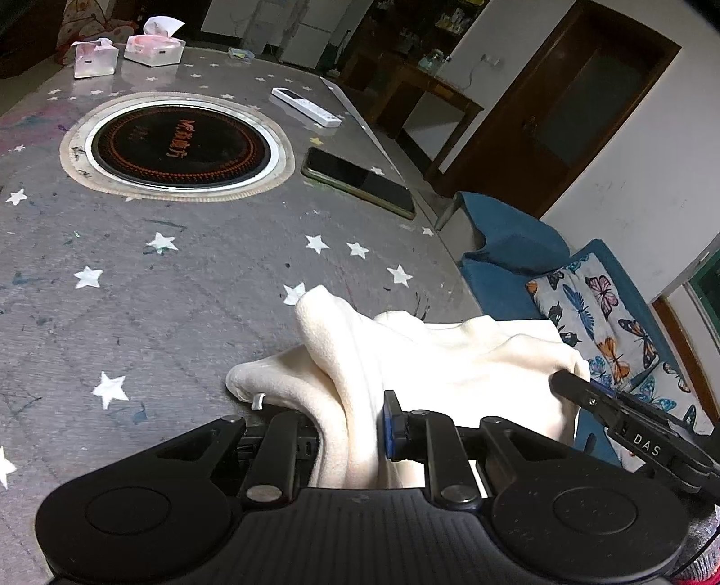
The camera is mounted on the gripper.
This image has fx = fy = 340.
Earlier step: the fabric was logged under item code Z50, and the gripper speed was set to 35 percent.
In this picture, how far from the camera is the point at (215, 164)? A rough figure will do.
=> ~32 cm
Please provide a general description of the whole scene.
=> A black gripper holds a cream-coloured piece of fabric over a table with a grey, star-patterned covering. A round black panel, a dark phone, a white device and two tissue packages are on the table. A blue seat with a butterfly-patterned cushion and a brown door are visible to the right.
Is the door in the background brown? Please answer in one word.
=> Yes
Tell me the distance from the viewpoint to the white remote located at (306, 106). A rough figure will do.
=> ~52 cm
Are the camera and the grey star-print table located at (180, 270) separated by more than 40 cm?
=> no
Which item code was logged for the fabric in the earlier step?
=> Z50
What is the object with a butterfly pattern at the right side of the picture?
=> A cushion
camera distance: the dark phone located at (360, 182) less than the cream garment located at (432, 356)?
=> no
